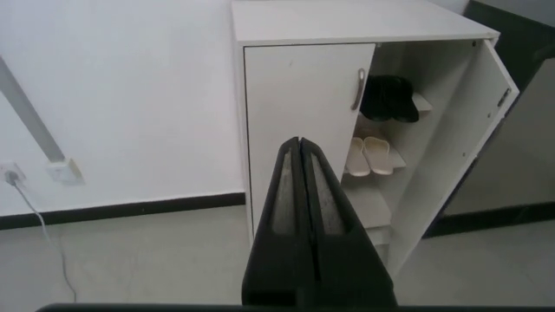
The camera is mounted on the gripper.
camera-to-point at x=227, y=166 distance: 1183 millimeters
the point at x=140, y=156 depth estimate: 1071 millimeters
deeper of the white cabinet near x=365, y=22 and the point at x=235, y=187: the point at x=235, y=187
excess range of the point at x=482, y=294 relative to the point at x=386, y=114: 327 millimeters
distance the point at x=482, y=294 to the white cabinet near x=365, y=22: 1142 millimeters
